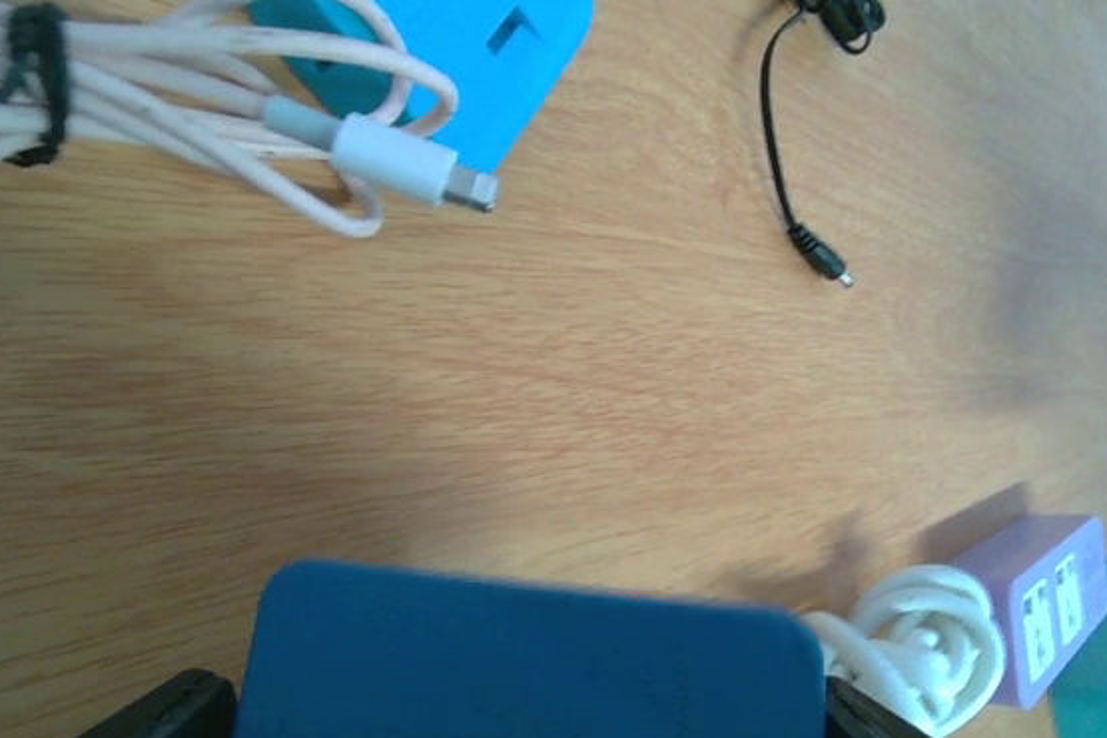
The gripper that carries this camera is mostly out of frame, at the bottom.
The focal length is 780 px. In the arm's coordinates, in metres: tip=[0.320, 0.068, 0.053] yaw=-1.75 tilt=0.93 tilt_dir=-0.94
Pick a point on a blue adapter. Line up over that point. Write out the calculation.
Blue adapter: at (501, 28)
Going straight down, the gripper lands at: (511, 717)
Gap right in the picture ≈ 0.021 m
Gap up in the picture ≈ 0.121 m
Picture right, in the arm's axes = (cos(yaw), sin(yaw)) = (cos(-1.75), sin(-1.75)) = (-0.178, -0.984)
Picture up, in the arm's axes = (-sin(yaw), cos(yaw)) = (0.984, -0.178)
Move = gap right · picture right + gap up · picture up = 0.021 · (-0.178, -0.984) + 0.121 · (0.984, -0.178) = (0.115, -0.042) m
Target = tip + move = (0.320, 0.068) + (0.115, -0.042) = (0.435, 0.026) m
Length of the move = √(0.115² + (-0.042)²) = 0.122 m
Lined up before the move (within 0.02 m)? 0.122 ≥ 0.02, so no
